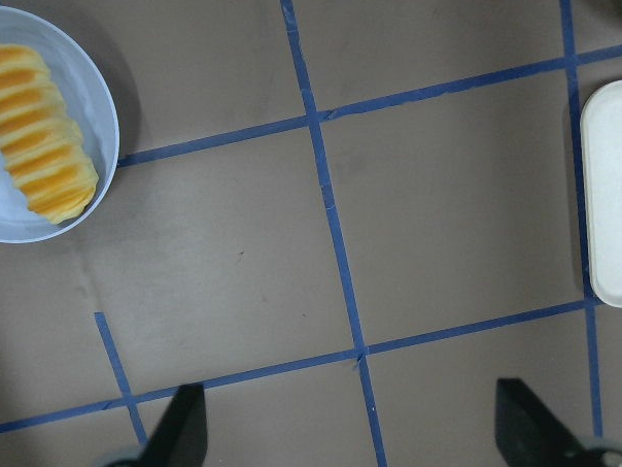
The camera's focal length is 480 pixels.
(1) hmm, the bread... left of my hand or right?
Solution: Left
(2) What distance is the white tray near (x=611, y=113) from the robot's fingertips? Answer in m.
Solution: 0.42 m
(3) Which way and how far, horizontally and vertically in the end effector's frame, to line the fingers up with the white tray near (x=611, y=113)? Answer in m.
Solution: 0.26 m right, 0.13 m up
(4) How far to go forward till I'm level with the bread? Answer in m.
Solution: 0.24 m
